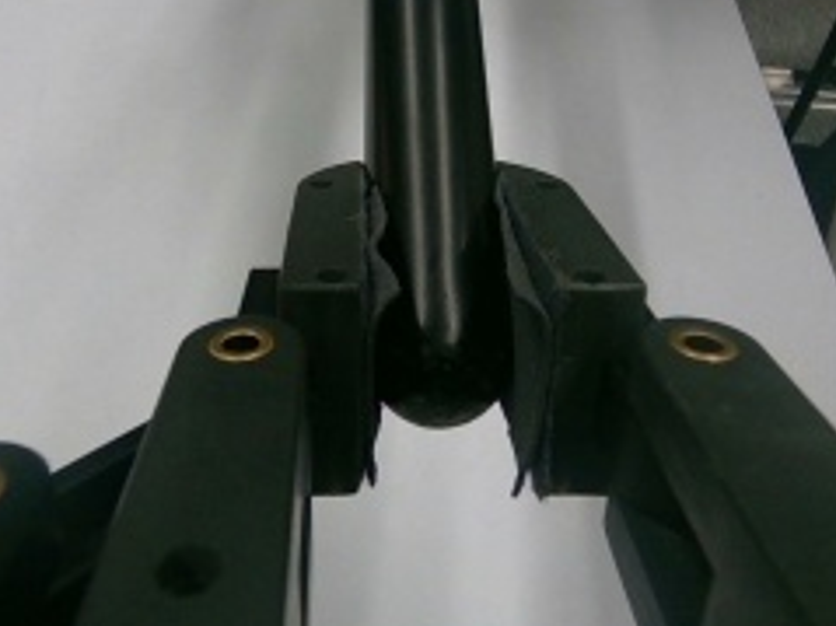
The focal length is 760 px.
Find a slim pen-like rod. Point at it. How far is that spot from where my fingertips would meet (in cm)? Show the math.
Where the fingertips would meet: at (442, 272), depth ≈ 11.2 cm
Slim pen-like rod: at (442, 337), depth ≈ 9.5 cm
Ahead = object depth - fingertip depth = 9.5 - 11.2 = -1.7 cm
Right of the fingertips ≈ -0.1 cm
Down from the fingertips ≈ 0.8 cm
Total distance = sqrt(ahead^2 + right^2 + down^2) = sqrt((-1.7)^2 + (-0.1)^2 + 0.8^2) = 1.9 cm
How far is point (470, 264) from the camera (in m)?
0.10
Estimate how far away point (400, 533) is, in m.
0.16
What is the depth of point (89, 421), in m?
0.18
